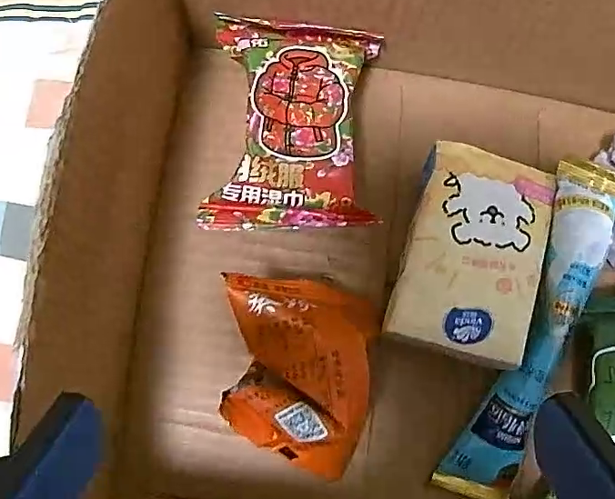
depth of the beige tissue pack seen at 471,256
Measure in cm. Answer in JSON.
Answer: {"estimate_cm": 23.3}
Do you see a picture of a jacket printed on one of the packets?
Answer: Yes, I do.
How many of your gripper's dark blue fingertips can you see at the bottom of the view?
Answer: I can see two of my fingertips.
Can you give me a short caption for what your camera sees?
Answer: Several colourful packaged items lie inside an open cardboard box.
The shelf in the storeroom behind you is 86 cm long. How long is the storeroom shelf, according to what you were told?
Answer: The storeroom shelf is 86 cm long.
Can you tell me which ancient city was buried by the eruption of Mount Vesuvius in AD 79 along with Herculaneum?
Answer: Pompeii was buried along with Herculaneum.
Let me know how far beyond the orange packet seen at 303,384 the point at 408,434 sits along the viewing direction. Measure in cm. Answer in JSON.
Answer: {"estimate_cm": 4.8}
